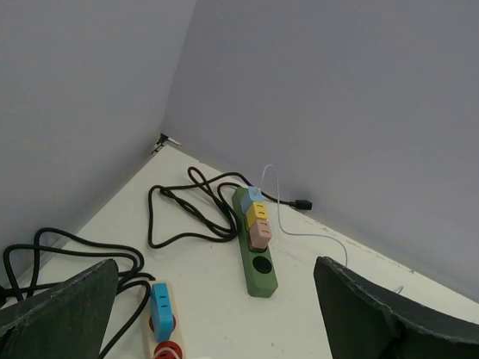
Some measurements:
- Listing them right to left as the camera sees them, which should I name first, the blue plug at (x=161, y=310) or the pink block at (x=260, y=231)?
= the pink block
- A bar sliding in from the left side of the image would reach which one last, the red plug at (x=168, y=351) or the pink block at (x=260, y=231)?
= the pink block
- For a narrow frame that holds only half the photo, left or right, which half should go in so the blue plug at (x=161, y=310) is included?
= left
